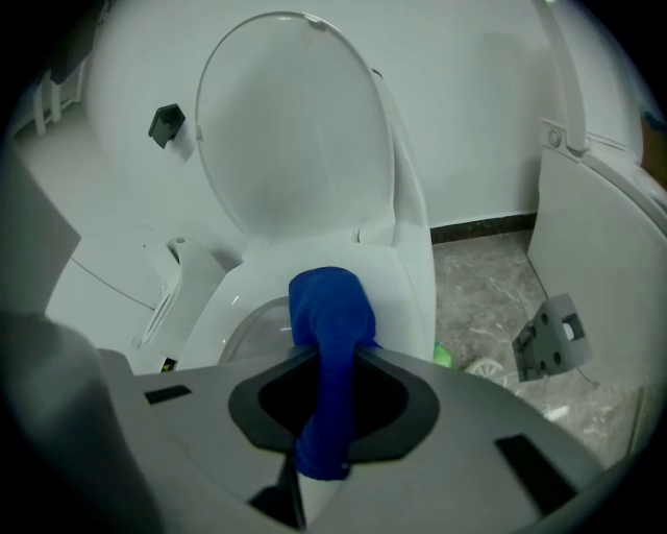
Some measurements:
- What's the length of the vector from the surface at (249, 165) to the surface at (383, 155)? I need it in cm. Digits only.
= 21.8
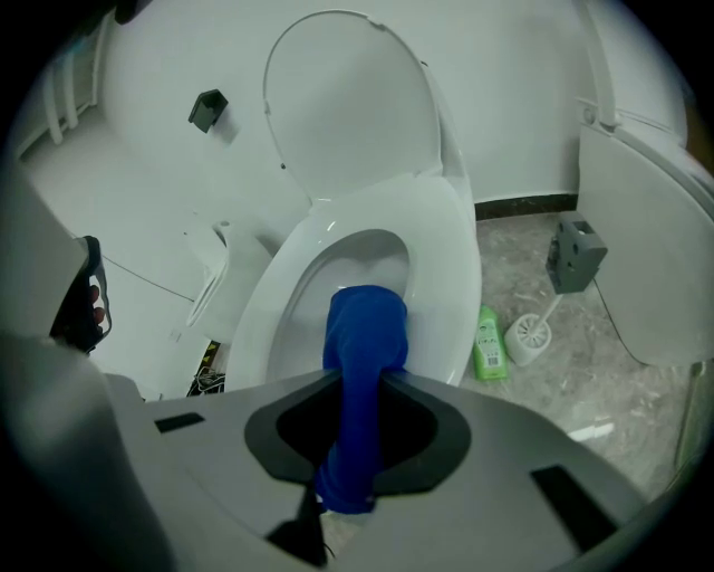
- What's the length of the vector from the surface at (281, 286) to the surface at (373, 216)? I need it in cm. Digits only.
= 20.8
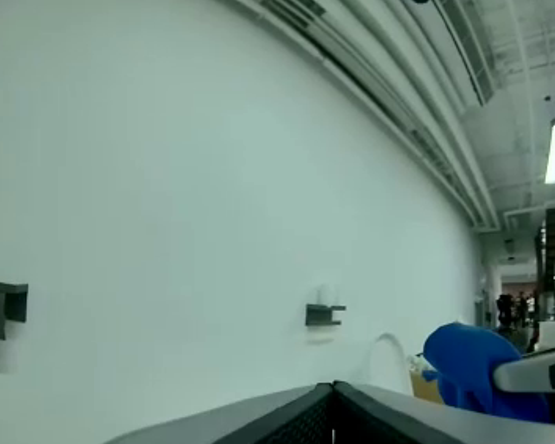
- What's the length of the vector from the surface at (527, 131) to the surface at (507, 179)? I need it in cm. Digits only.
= 107.3
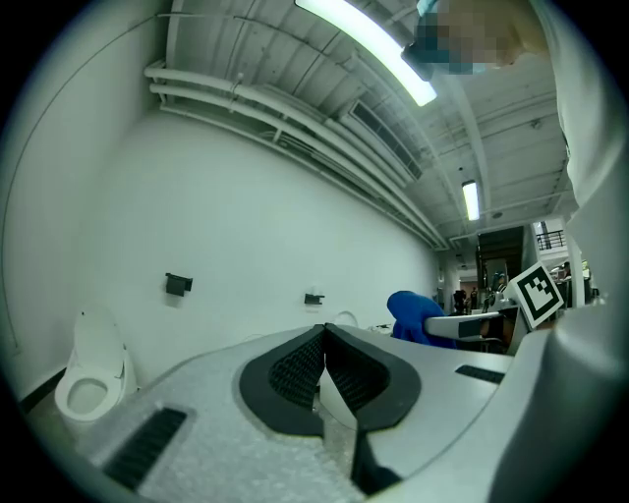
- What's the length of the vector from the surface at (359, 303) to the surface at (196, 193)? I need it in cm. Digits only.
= 200.5
